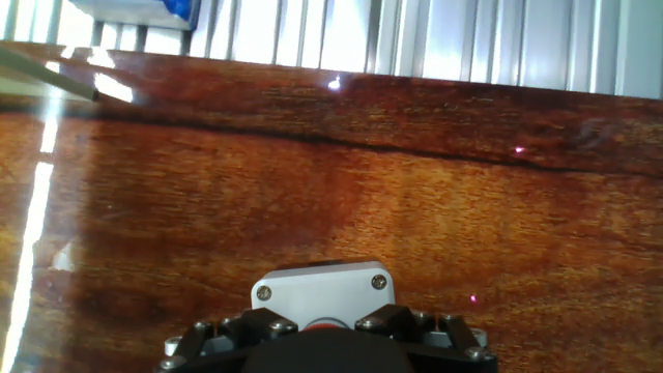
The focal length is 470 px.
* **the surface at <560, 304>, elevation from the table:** 0 centimetres
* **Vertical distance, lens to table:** 39 centimetres
